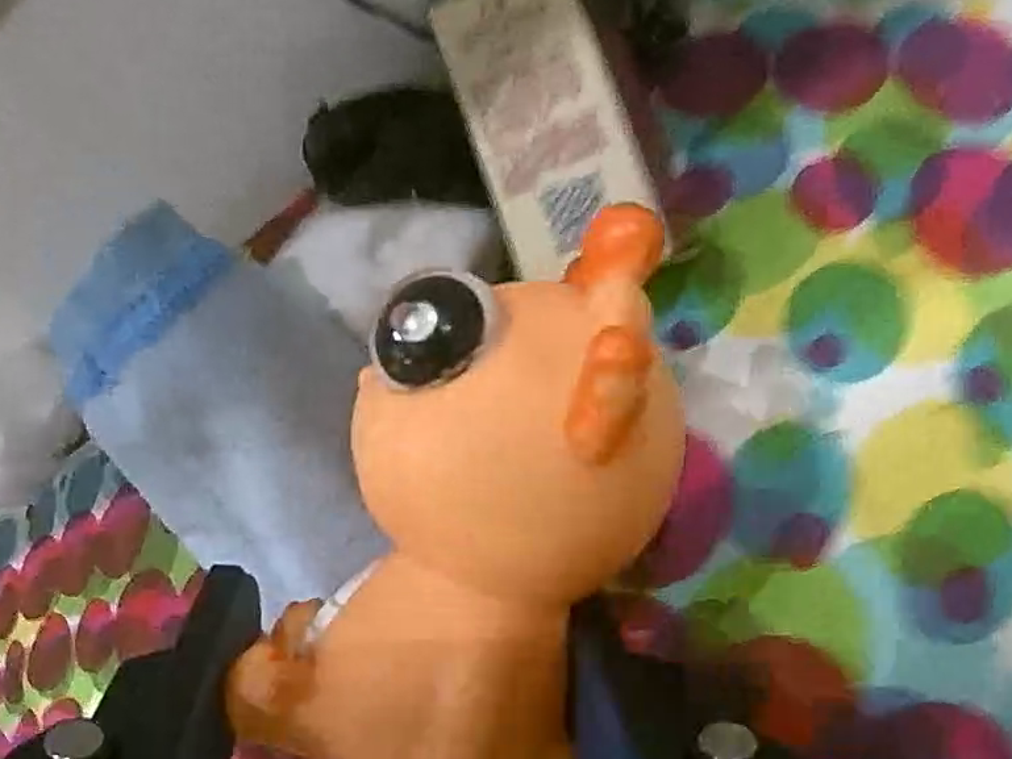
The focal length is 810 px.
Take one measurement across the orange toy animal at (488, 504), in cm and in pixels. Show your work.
Actual span ≈ 3.8 cm
Edges: (352, 447), (629, 563)
Span in pixels = √((629 − 352)² + (563 − 447)²) = 300 px
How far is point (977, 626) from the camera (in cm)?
9.4
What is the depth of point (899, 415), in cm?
11.5
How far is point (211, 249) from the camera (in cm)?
13.7
